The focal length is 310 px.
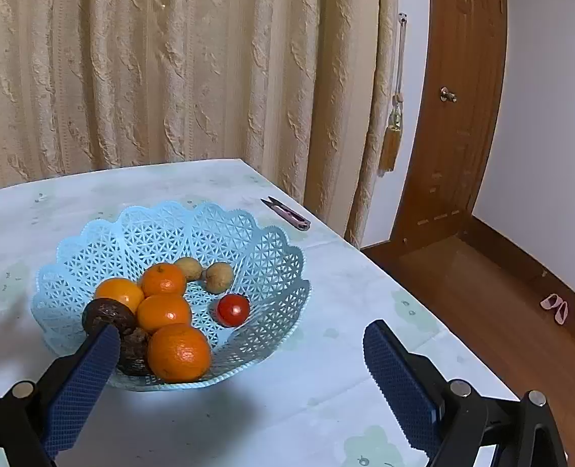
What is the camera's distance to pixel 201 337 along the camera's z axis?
170 millimetres

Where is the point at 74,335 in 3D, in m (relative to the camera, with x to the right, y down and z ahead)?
(-0.147, 0.073, 0.173)

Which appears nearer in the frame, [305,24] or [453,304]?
[305,24]

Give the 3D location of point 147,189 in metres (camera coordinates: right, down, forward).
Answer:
(-0.219, -0.071, 0.453)

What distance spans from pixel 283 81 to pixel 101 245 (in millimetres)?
703

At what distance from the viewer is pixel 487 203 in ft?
6.491

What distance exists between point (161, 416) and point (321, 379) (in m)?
0.117

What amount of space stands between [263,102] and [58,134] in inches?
20.23

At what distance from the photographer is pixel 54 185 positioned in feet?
1.328

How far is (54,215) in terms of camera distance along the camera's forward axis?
0.355 m

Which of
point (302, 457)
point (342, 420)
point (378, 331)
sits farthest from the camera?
point (342, 420)

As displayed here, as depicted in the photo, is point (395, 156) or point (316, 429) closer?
point (316, 429)

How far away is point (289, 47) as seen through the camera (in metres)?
0.738

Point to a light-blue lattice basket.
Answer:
[273,256]

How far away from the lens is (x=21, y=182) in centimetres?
55.7

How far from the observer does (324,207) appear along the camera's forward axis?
100.7 centimetres

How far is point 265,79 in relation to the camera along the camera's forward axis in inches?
28.66

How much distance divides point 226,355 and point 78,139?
707 millimetres

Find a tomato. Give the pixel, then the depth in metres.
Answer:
[233, 309], 0.237 metres
